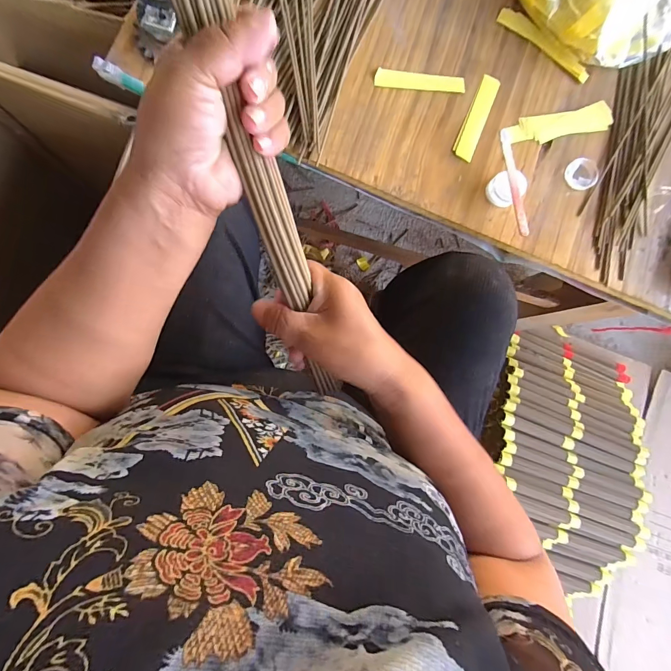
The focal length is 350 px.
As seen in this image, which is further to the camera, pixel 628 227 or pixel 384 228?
pixel 384 228

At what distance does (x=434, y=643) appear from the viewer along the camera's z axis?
13.8cm

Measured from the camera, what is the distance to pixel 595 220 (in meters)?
0.438

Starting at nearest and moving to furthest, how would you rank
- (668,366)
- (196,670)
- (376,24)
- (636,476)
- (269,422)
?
(196,670) → (269,422) → (376,24) → (636,476) → (668,366)

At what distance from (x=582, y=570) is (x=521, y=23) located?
93.1 cm

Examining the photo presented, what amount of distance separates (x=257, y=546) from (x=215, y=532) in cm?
1.9

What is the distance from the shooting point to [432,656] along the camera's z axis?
0.133 m

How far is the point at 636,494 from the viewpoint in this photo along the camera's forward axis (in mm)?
708

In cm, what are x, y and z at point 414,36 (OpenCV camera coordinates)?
(9.5, -36.3, 41.8)

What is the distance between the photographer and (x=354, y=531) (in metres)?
0.181

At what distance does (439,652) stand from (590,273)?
445 mm

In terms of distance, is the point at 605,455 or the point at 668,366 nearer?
the point at 605,455

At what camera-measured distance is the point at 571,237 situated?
0.432 m

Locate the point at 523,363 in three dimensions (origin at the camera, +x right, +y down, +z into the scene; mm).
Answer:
(398, 57, 770)

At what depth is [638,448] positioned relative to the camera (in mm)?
746

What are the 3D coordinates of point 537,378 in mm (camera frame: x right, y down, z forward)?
(419, 87, 757)

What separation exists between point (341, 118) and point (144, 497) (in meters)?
0.411

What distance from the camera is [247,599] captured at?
0.135m

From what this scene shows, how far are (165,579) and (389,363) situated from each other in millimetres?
170

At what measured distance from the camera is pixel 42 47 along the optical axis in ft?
1.504

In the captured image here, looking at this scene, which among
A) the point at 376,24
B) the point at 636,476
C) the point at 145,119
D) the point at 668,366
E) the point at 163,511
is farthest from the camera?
the point at 668,366

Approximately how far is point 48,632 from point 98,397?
0.156 meters

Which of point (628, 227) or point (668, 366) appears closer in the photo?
point (628, 227)
